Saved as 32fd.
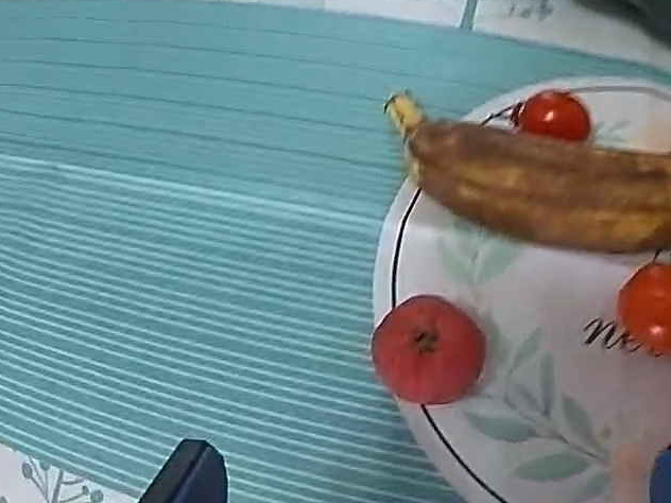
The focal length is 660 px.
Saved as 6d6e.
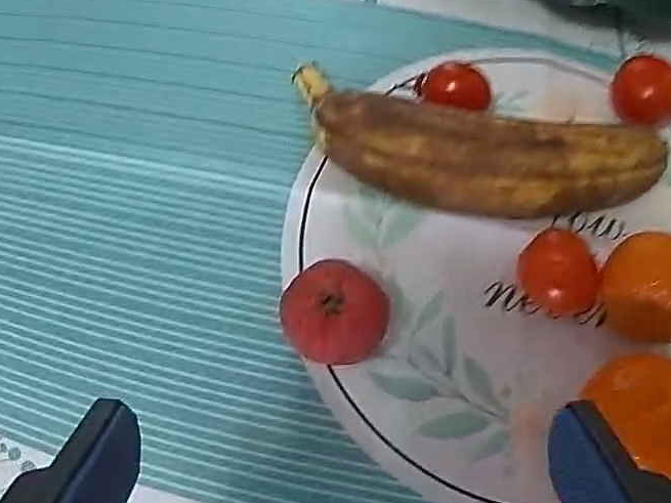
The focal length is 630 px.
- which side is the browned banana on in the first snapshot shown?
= right
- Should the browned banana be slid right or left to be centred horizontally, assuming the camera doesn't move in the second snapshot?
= left
